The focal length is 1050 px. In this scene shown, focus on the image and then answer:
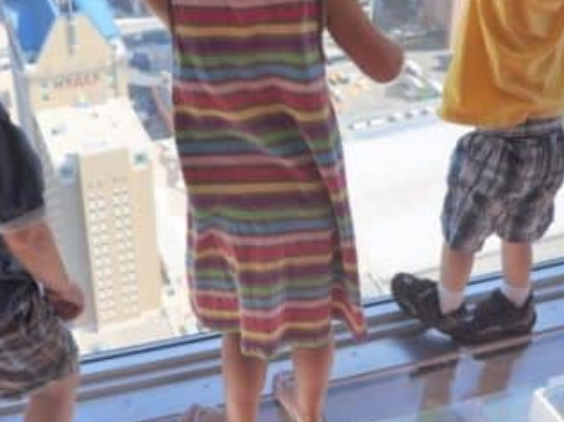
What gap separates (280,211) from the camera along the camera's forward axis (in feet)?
4.95

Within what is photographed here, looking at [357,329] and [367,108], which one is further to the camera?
[367,108]

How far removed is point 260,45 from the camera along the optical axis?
1.39 m

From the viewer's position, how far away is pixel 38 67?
75.7 inches

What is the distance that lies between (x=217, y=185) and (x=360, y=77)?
0.69m

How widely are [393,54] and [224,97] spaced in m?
0.24

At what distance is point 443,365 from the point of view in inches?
88.0

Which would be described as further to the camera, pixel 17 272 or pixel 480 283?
pixel 480 283

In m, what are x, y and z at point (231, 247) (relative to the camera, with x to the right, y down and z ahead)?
(-0.07, 0.05, 1.54)

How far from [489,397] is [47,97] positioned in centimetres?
107

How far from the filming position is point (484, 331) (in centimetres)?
224

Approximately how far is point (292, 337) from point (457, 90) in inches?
21.5

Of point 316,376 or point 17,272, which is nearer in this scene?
point 17,272

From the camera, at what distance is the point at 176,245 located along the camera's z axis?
84.5 inches

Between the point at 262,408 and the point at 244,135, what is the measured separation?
0.81m

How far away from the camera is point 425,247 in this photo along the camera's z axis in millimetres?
2371

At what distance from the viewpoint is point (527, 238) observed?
6.82 feet

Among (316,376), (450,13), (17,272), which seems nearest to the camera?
(17,272)

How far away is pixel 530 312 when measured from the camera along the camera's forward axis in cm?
227

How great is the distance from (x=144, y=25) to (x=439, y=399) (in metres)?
0.95

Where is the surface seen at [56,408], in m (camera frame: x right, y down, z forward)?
(-0.35, 0.30, 1.62)

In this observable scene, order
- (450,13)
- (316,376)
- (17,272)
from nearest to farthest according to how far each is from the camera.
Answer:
(17,272) < (316,376) < (450,13)

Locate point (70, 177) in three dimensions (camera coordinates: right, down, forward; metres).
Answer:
(-0.41, -0.06, 2.03)
